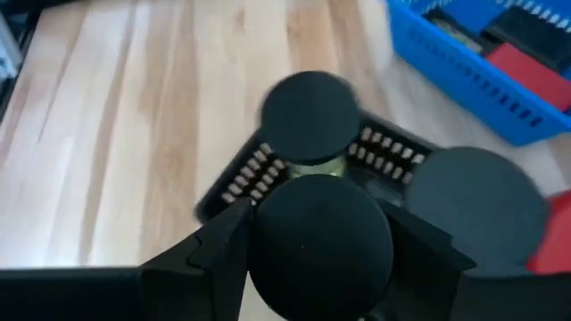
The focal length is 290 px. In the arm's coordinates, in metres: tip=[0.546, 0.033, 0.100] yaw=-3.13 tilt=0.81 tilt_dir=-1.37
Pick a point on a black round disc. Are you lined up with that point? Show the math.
Black round disc: at (317, 233)
Going straight down, the gripper lands at: (314, 211)
Gap right in the picture ≈ 0.003 m
Gap up in the picture ≈ -0.011 m
Picture right, in the arm's axes = (cos(yaw), sin(yaw)) = (cos(-3.13), sin(-3.13)) = (-1.000, -0.012)
Picture up, in the arm's axes = (-sin(yaw), cos(yaw)) = (0.012, -1.000)
Move = gap right × picture right + gap up × picture up = 0.003 × (-1.000, -0.012) + (-0.011) × (0.012, -1.000) = (-0.003, 0.011) m
Goal = tip + move = (0.546, 0.033) + (-0.003, 0.011) = (0.543, 0.044) m
Length of the move = √((-0.003)² + 0.011²) = 0.011 m
Lined up (within 0.02 m)? 0.011 < 0.02, so yes
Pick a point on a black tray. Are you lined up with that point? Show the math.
Black tray: at (233, 182)
Going straight down, the gripper lands at: (314, 211)
Gap right in the picture ≈ -0.056 m
Gap up in the picture ≈ 0.037 m
Picture right, in the arm's axes = (cos(yaw), sin(yaw)) = (cos(-3.13), sin(-3.13)) = (-1.000, -0.012)
Picture up, in the arm's axes = (-sin(yaw), cos(yaw)) = (0.012, -1.000)
Move = gap right × picture right + gap up × picture up = -0.056 × (-1.000, -0.012) + 0.037 × (0.012, -1.000) = (0.056, -0.036) m
Goal = tip + move = (0.546, 0.033) + (0.056, -0.036) = (0.602, -0.003) m
Length of the move = √(0.056² + (-0.036)²) = 0.067 m
Lined up (within 0.02 m)? 0.067 ≥ 0.02, so no
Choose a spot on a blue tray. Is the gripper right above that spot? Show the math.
Blue tray: at (464, 71)
Going straight down, the gripper lands at: (314, 211)
Gap right in the picture ≈ 0.098 m
Gap up in the picture ≈ 0.109 m
Picture right, in the arm's axes = (cos(yaw), sin(yaw)) = (cos(-3.13), sin(-3.13)) = (-1.000, -0.012)
Picture up, in the arm's axes = (-sin(yaw), cos(yaw)) = (0.012, -1.000)
Move = gap right × picture right + gap up × picture up = 0.098 × (-1.000, -0.012) + 0.109 × (0.012, -1.000) = (-0.097, -0.110) m
Goal = tip + move = (0.546, 0.033) + (-0.097, -0.110) = (0.449, -0.077) m
Length of the move = √((-0.097)² + (-0.110)²) = 0.147 m
Lined up (within 0.02 m)? 0.147 ≥ 0.02, so no
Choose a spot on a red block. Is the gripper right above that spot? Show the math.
Red block: at (526, 66)
Going straight down, the gripper lands at: (314, 211)
Gap right in the picture ≈ 0.148 m
Gap up in the picture ≈ 0.121 m
Picture right, in the arm's axes = (cos(yaw), sin(yaw)) = (cos(-3.13), sin(-3.13)) = (-1.000, -0.012)
Picture up, in the arm's axes = (-sin(yaw), cos(yaw)) = (0.012, -1.000)
Move = gap right × picture right + gap up × picture up = 0.148 × (-1.000, -0.012) + 0.121 × (0.012, -1.000) = (-0.147, -0.123) m
Goal = tip + move = (0.546, 0.033) + (-0.147, -0.123) = (0.399, -0.090) m
Length of the move = √((-0.147)² + (-0.123)²) = 0.192 m
Lined up (within 0.02 m)? 0.192 ≥ 0.02, so no
